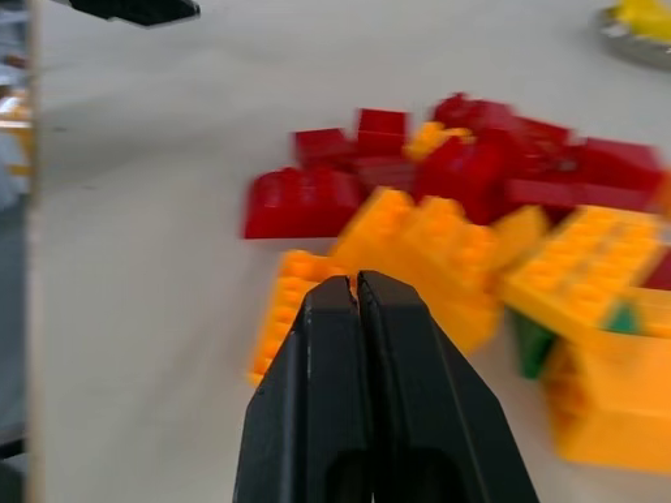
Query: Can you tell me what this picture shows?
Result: A black gripper is pointed at a loose pile of red, orange and green toy building bricks on a pale table, with something yellow in a metal dish behind them.
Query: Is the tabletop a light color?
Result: Yes, it's pale.
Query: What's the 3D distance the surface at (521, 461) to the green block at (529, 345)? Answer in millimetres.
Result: 136mm
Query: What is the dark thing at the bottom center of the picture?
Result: It's the pair of black fingers of the gripper.
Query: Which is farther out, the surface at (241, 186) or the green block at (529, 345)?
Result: The surface at (241, 186)
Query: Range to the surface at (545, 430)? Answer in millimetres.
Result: 174mm
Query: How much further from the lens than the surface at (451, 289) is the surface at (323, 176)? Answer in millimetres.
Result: 65mm
